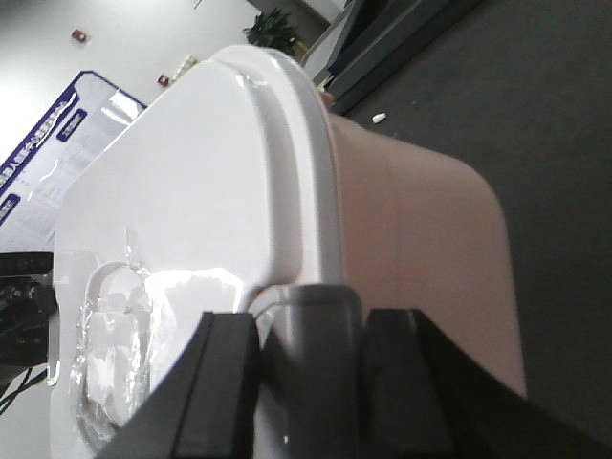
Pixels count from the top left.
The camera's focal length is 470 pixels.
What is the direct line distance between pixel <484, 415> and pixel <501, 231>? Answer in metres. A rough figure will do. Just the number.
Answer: 0.13
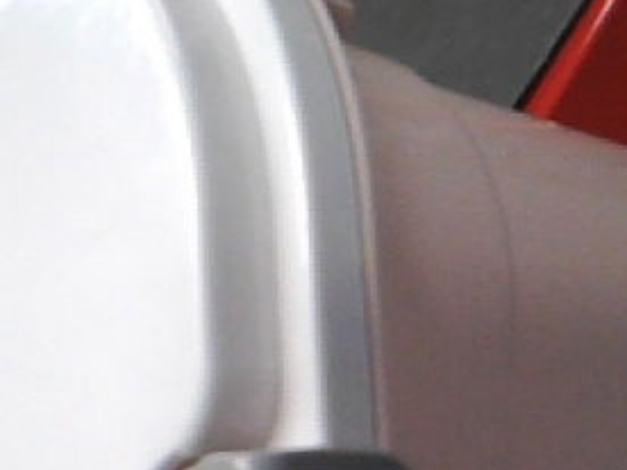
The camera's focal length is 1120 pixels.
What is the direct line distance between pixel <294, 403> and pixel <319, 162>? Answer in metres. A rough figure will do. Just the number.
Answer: 0.03
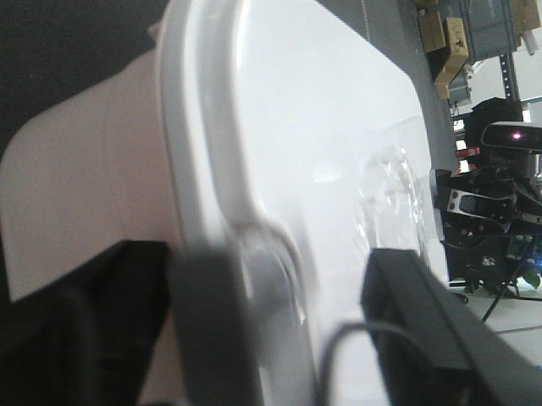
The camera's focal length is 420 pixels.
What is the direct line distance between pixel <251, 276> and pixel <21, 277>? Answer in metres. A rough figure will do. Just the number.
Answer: 0.09
